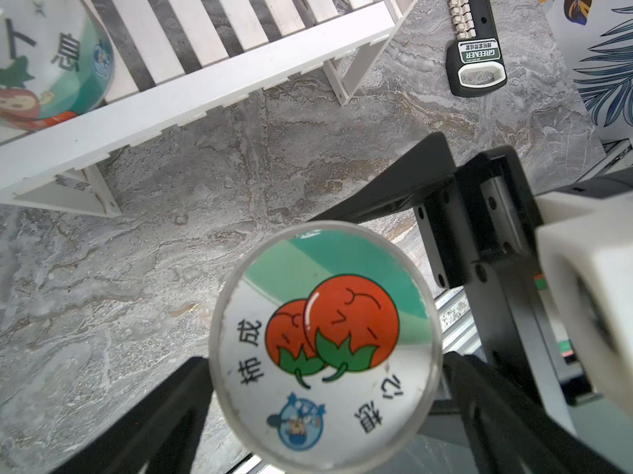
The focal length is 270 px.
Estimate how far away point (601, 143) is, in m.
0.511
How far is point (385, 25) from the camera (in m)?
0.207
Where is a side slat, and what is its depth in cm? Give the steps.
Location: (203, 51)
Edge pixels: (186, 35), (211, 21)
Span in the image = sqrt((211 - 186)^2 + (35 - 21)^2) = 29 px
Real span ≈ 1.9 cm
Depth = focal length * real span / span in the image = 270 * 1.9 / 29 = 17.7 cm
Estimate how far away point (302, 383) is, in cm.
9.1
